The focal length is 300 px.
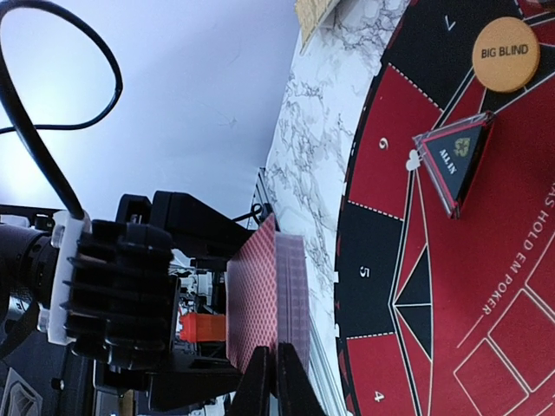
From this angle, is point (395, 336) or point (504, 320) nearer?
point (504, 320)

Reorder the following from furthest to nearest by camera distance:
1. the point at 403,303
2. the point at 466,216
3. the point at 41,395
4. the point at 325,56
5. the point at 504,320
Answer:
the point at 41,395, the point at 325,56, the point at 403,303, the point at 466,216, the point at 504,320

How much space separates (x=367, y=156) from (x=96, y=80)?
52.0 cm

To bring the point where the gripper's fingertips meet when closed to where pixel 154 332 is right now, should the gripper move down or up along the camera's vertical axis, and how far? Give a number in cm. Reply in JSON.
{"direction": "up", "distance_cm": 2.5}

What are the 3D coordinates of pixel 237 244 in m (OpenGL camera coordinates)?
(-0.017, -0.021, -0.156)

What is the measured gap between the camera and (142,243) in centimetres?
6.1

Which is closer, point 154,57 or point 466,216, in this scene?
point 466,216

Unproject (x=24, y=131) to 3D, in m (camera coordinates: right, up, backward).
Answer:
(-0.056, 0.017, -0.051)

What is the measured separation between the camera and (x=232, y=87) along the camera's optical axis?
0.561 meters

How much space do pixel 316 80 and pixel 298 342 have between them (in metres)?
0.380

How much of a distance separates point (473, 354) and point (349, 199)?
0.192 m

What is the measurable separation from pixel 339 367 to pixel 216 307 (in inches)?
42.04

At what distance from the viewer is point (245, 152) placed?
66.3 centimetres

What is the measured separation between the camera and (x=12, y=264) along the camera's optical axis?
117 mm

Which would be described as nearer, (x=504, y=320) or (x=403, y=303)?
(x=504, y=320)

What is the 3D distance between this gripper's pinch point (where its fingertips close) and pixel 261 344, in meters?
0.017

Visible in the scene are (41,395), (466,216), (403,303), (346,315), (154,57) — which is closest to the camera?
(466,216)

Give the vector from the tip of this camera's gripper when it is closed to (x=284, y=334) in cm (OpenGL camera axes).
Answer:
(0.4, 0.6, -0.7)

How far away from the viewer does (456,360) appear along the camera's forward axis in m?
0.145

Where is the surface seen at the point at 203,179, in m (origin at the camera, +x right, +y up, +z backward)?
(-0.157, 0.060, -0.687)

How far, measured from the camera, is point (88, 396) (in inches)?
145.76

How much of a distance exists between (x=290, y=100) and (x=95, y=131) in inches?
16.09

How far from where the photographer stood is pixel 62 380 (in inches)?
123.72

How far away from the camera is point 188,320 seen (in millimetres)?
801

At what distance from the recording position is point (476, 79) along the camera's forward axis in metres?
0.147

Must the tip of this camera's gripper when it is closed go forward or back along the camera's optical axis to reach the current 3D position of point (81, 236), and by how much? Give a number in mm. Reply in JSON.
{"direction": "back", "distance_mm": 22}
